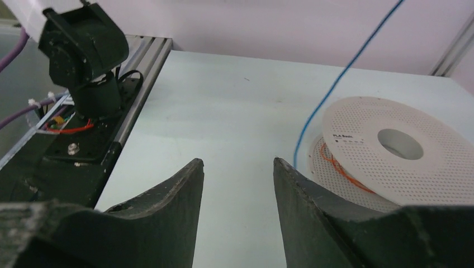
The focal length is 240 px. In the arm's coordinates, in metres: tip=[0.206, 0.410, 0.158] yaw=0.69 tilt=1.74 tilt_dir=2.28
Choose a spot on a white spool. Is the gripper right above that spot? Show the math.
White spool: at (389, 129)
Where the gripper would land: (222, 258)
Offset right in the picture ≈ 0.210 m
Offset up in the picture ≈ 0.144 m
Picture right, in the arm's axes = (cos(yaw), sin(yaw)) = (cos(0.69), sin(0.69)) = (0.771, 0.637)
Picture up, in the arm's axes = (-sin(yaw), cos(yaw)) = (-0.637, 0.771)
Move = offset right × picture right + offset up × picture up = 0.210 × (0.771, 0.637) + 0.144 × (-0.637, 0.771) = (0.070, 0.245) m
Target = tip + move = (0.206, 0.410) + (0.070, 0.245) = (0.276, 0.655) m
Length of the move = √(0.070² + 0.245²) = 0.255 m
Lined up (within 0.02 m)? 0.255 ≥ 0.02, so no
